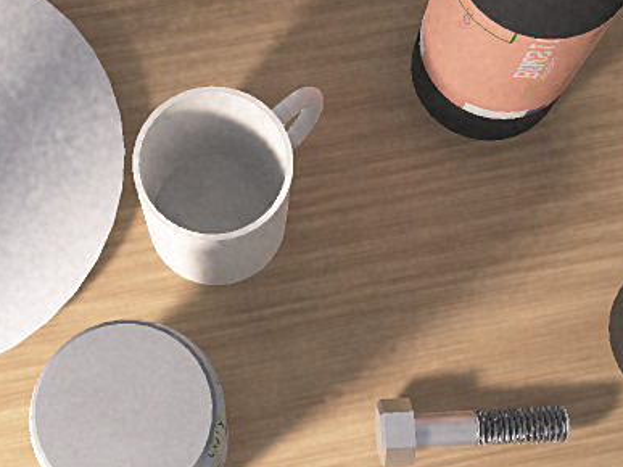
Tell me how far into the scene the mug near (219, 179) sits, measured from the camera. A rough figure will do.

It's roughly 29 inches from the lens.

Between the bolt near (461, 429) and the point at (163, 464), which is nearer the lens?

The point at (163, 464) is nearer.

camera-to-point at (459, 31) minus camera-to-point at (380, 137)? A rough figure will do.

Roughly -4 inches.

